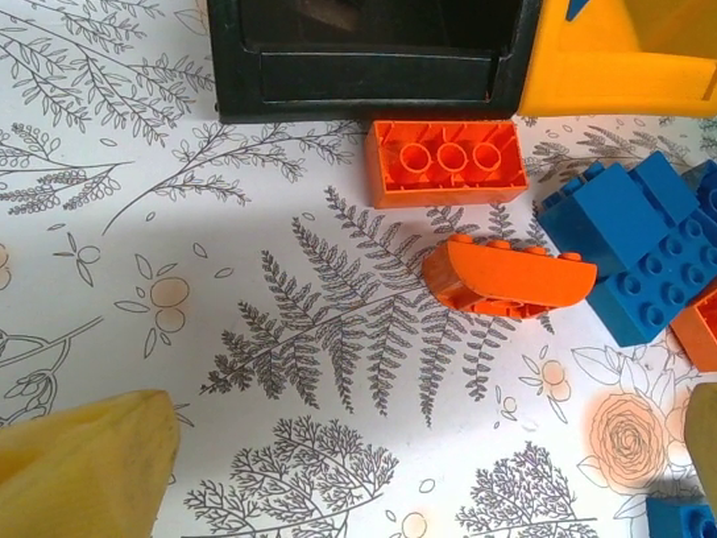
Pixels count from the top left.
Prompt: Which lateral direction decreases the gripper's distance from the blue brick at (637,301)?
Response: right

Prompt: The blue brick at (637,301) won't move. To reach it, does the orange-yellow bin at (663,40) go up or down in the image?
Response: down

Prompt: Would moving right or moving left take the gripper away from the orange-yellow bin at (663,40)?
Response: left

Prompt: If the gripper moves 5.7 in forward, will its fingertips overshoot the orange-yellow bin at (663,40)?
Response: no

